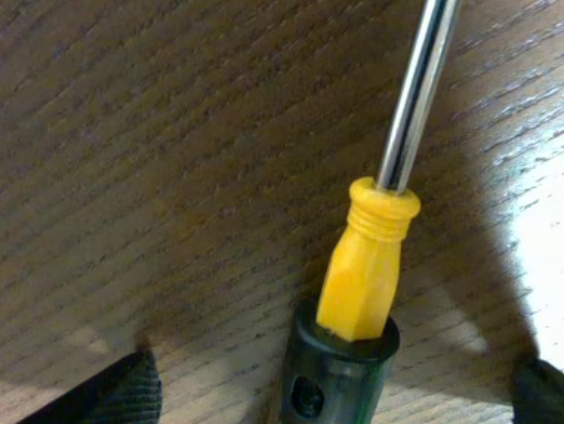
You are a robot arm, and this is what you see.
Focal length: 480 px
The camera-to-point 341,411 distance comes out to 7.5 centimetres.
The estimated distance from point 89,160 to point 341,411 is 5.8 centimetres.
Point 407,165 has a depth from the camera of 6.8 centimetres.
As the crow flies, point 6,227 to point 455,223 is 8.0 centimetres.
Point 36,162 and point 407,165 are 6.2 centimetres apart.
